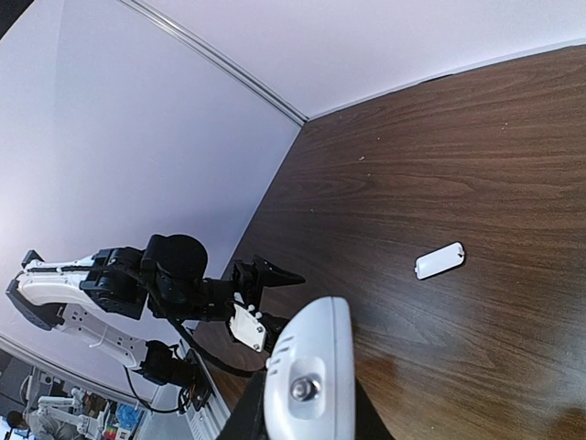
Is pixel [553, 99] nearer to the camera than pixel [314, 286], or the other way round?
pixel [553, 99]
Which is closer: pixel [78, 341], pixel [355, 260]?
pixel [355, 260]
How far off is pixel [85, 182] from whoever took this picture in centimeters?
67.5 cm
Pixel [451, 79] — depth in centimeters?
46.0 cm
how far away is pixel [450, 164] from the camera in this shot
Use centimeters.
38.1 cm
